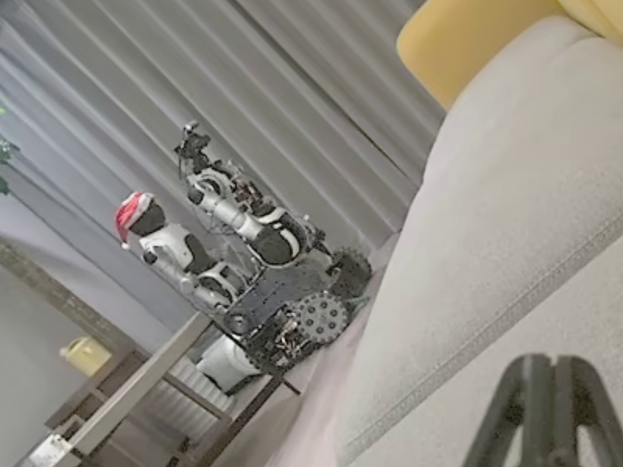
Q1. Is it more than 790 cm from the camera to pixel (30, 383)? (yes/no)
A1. no

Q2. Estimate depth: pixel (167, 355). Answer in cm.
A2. 246.0 cm

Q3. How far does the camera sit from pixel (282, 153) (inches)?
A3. 161.4 in

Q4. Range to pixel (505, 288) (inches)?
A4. 28.7 in

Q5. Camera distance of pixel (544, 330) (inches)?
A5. 18.1 in

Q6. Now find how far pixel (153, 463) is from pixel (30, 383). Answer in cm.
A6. 59.4 cm

